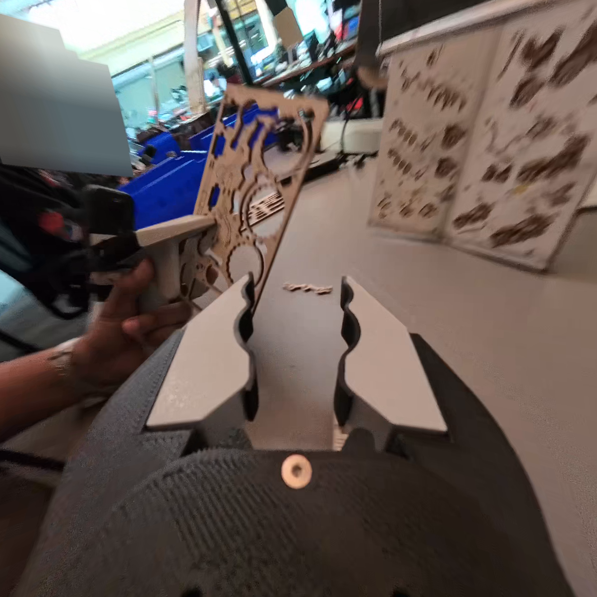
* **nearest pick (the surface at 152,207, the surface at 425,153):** the surface at 425,153
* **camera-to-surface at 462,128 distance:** 22 cm
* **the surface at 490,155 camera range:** 21 cm
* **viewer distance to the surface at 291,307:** 28 cm
